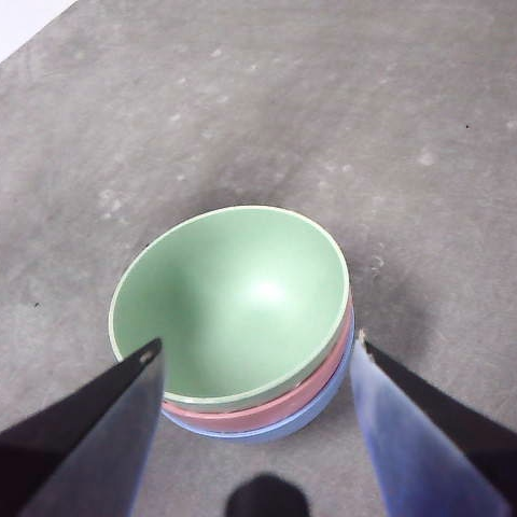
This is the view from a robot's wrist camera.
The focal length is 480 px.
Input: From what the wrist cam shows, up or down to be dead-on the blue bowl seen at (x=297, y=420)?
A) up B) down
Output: B
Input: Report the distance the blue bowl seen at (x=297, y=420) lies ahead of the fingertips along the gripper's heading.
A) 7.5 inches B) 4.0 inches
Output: B
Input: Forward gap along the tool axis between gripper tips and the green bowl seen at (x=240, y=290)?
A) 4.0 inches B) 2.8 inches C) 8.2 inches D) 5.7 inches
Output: C
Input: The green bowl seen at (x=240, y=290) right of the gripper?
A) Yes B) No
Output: B
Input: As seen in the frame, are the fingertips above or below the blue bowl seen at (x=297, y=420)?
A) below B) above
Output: B
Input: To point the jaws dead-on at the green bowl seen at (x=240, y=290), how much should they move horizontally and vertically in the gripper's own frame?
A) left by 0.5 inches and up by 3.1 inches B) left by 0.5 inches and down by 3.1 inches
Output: B
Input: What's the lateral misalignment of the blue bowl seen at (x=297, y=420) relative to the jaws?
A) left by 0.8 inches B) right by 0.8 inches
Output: B
